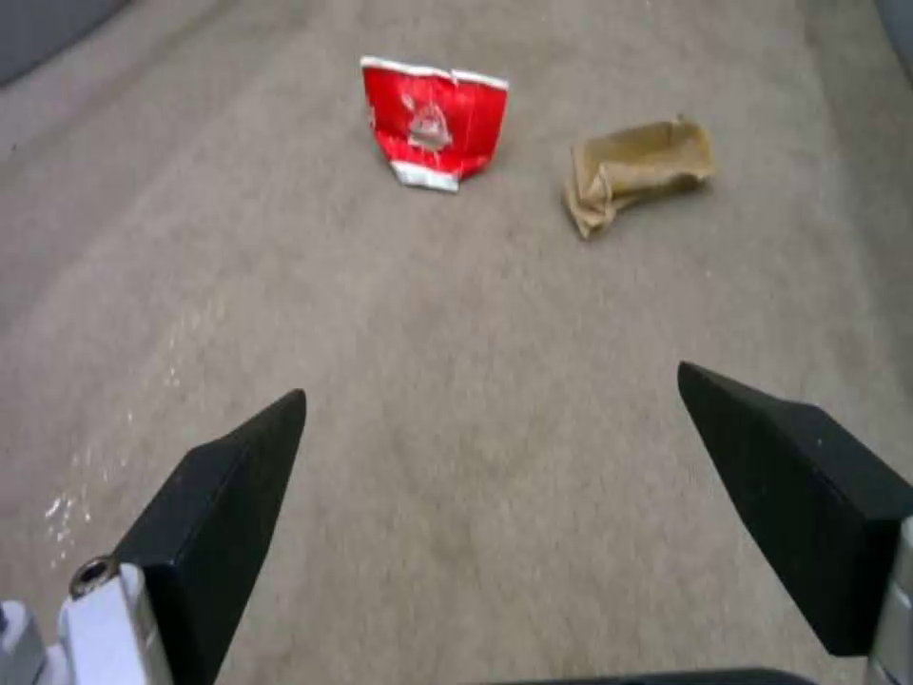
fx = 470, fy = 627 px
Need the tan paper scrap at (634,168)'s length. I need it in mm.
It's about 171 mm long.
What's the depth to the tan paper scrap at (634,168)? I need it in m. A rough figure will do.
Close to 0.49 m.
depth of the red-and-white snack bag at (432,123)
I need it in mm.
Roughly 528 mm.
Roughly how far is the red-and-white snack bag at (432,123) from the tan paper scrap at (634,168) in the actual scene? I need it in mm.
223 mm or so.
